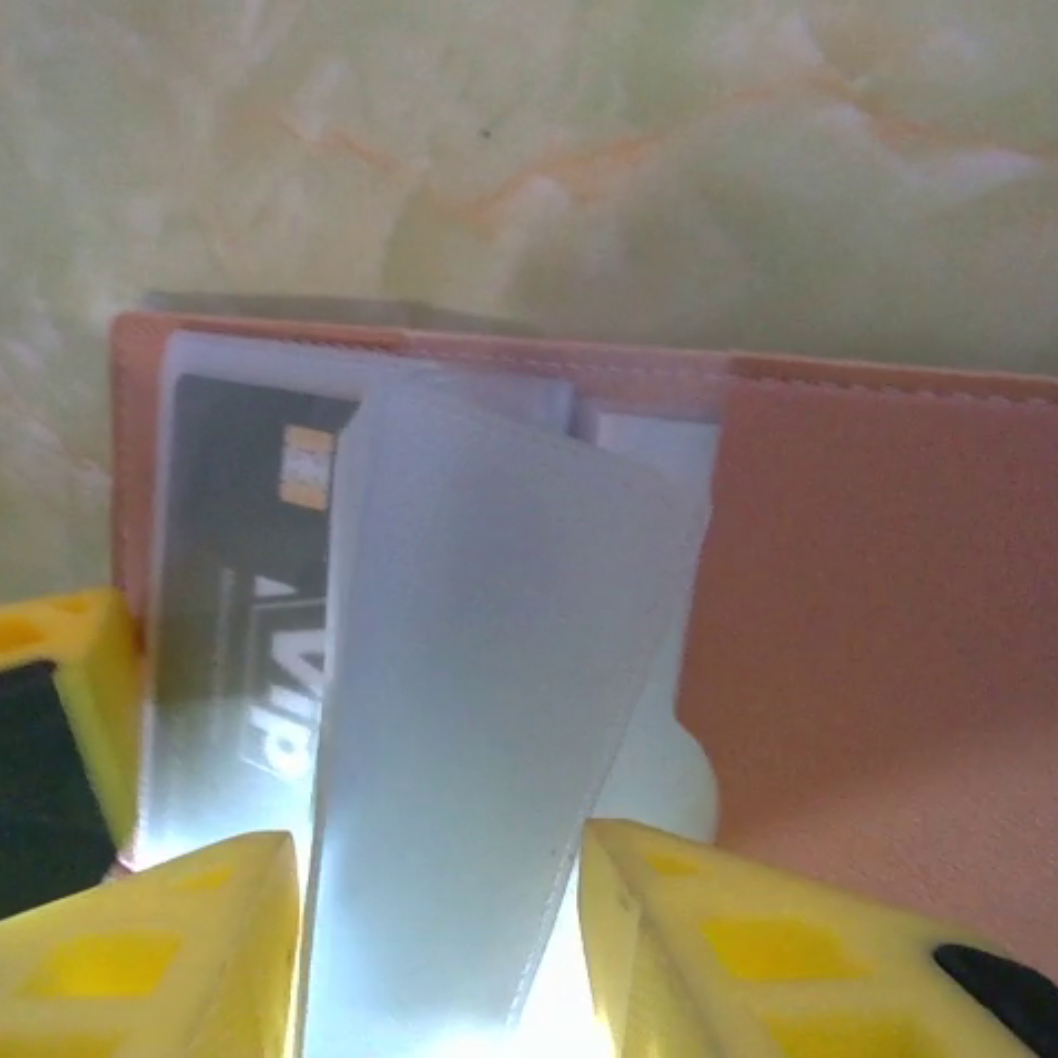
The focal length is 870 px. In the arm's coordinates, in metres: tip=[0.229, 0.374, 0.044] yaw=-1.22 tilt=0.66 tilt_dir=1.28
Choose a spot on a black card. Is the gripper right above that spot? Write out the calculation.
Black card: at (240, 595)
Going straight down, the gripper lands at: (505, 814)
Gap right in the image ≈ -0.045 m
Gap up in the image ≈ 0.024 m
Image right, in the arm's axes = (cos(yaw), sin(yaw)) = (cos(-1.22), sin(-1.22)) = (0.344, -0.939)
Image up, in the arm's axes = (-sin(yaw), cos(yaw)) = (0.939, 0.344)
Move = gap right × image right + gap up × image up = -0.045 × (0.344, -0.939) + 0.024 × (0.939, 0.344) = (0.007, 0.051) m
Target = tip + move = (0.229, 0.374) + (0.007, 0.051) = (0.236, 0.425) m
Distance to move = √(0.007² + 0.051²) = 0.051 m
Lined up (within 0.02 m)? 0.051 ≥ 0.02, so no
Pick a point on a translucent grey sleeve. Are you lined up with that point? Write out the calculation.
Translucent grey sleeve: at (482, 662)
Going straight down, the gripper lands at: (505, 814)
Gap right in the image ≈ -0.002 m
Gap up in the image ≈ 0.019 m
Image right, in the arm's axes = (cos(yaw), sin(yaw)) = (cos(-1.22), sin(-1.22)) = (0.344, -0.939)
Image up, in the arm's axes = (-sin(yaw), cos(yaw)) = (0.939, 0.344)
Move = gap right × image right + gap up × image up = -0.002 × (0.344, -0.939) + 0.019 × (0.939, 0.344) = (0.017, 0.008) m
Target = tip + move = (0.229, 0.374) + (0.017, 0.008) = (0.246, 0.382) m
Distance to move = √(0.017² + 0.008²) = 0.019 m
Lined up (within 0.02 m)? 0.019 < 0.02, so yes
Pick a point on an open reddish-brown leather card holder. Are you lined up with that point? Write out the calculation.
Open reddish-brown leather card holder: at (903, 571)
Going straight down, the gripper lands at: (505, 814)
Gap right in the image ≈ 0.043 m
Gap up in the image ≈ 0.030 m
Image right, in the arm's axes = (cos(yaw), sin(yaw)) = (cos(-1.22), sin(-1.22)) = (0.344, -0.939)
Image up, in the arm's axes = (-sin(yaw), cos(yaw)) = (0.939, 0.344)
Move = gap right × image right + gap up × image up = 0.043 × (0.344, -0.939) + 0.030 × (0.939, 0.344) = (0.043, -0.030) m
Target = tip + move = (0.229, 0.374) + (0.043, -0.030) = (0.272, 0.344) m
Distance to move = √(0.043² + (-0.030)²) = 0.052 m
Lined up (within 0.02 m)? 0.052 ≥ 0.02, so no
